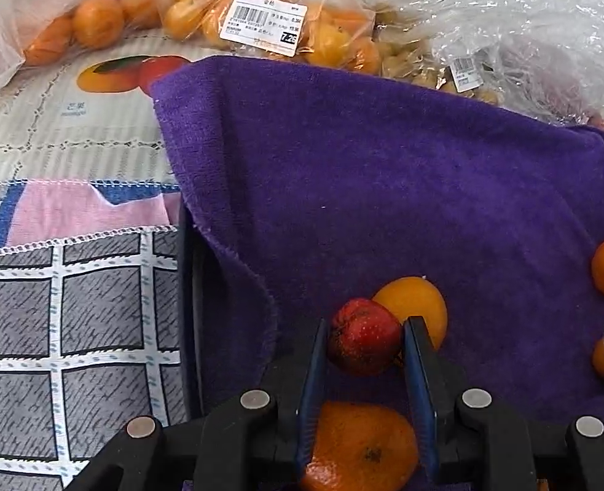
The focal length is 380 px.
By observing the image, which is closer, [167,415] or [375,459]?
[375,459]

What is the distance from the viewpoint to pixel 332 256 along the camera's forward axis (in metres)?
0.165

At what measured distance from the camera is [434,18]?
23.0 centimetres

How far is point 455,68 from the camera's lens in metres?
0.233

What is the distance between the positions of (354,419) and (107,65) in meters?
0.241

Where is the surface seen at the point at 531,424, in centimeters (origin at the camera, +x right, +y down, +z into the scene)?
(4.8, 4.0, 6.4)

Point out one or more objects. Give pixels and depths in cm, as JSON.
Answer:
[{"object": "purple towel", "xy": [401, 186], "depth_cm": 19.9}, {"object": "small dark-red round fruit", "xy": [364, 346], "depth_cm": 10.7}]

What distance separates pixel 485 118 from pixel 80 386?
0.266m

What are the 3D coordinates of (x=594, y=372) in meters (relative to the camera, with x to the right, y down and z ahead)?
(0.164, 0.077, 0.160)

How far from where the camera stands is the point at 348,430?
0.093 meters

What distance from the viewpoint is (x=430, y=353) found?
93 millimetres

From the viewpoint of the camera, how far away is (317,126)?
194 millimetres

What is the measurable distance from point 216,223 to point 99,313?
0.189ft

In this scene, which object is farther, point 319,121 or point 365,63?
point 365,63

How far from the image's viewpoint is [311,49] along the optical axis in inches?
8.77

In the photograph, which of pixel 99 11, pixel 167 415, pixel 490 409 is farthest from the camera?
pixel 99 11

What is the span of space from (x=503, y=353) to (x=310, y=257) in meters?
0.104

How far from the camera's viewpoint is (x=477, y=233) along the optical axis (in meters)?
0.195
